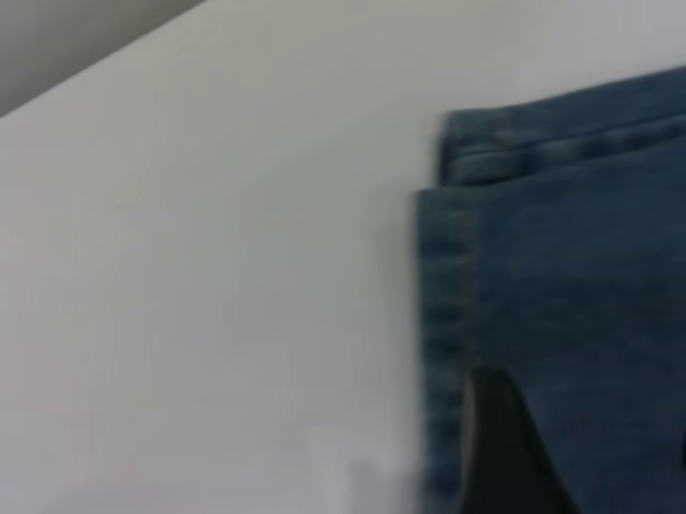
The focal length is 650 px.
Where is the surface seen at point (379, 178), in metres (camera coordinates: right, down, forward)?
(0.010, -0.028, 0.214)

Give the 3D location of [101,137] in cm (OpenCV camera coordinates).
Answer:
(-9.3, -4.7, 24.6)

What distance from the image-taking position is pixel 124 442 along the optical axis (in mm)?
211

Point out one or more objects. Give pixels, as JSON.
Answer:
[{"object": "leg", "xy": [567, 300]}]

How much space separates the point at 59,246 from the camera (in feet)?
0.78

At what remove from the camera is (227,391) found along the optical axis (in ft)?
0.68

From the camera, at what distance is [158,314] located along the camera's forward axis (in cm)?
22.0

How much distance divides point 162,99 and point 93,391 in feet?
0.35

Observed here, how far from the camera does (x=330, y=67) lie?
23.0 centimetres

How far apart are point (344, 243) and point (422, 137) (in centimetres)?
4.3

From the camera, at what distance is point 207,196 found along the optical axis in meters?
0.23

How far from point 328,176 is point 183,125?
60mm

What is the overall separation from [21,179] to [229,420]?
0.13 m

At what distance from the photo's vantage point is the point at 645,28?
0.20m

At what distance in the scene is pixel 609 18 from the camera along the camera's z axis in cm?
20.9
